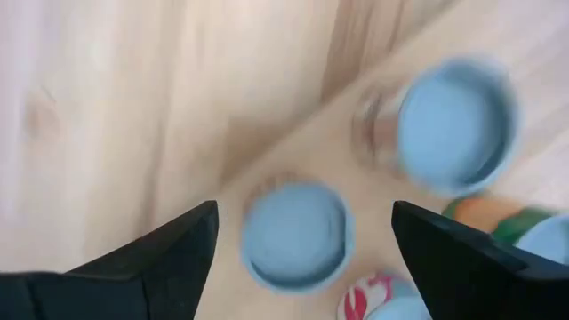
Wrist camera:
lateral/vertical alignment correction for the cans @ (296,236)
(Unit: centimeters) Positive means right and down.
(-0.3, 4.1)
Along the line the hand is pointing, how far ahead of the fingertips does the cans @ (296,236) lie, in centimeters?
4.4
